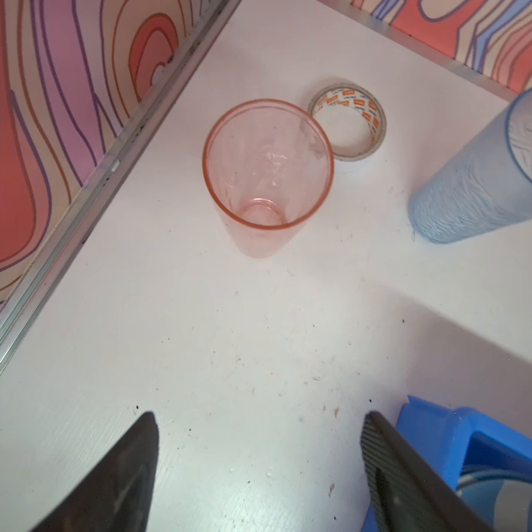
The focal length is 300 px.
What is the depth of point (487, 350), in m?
0.313
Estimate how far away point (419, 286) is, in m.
0.322
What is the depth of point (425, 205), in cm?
30.3
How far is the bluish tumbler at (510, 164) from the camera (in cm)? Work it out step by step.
Physical span ≈ 7.6 cm
Edges: (496, 116), (527, 220)
Apparent span = √((527 − 496)² + (220 − 116)²) = 109 px
Distance = focal length × physical span / apparent span = 300 × 7.6 / 109 = 20.9 cm
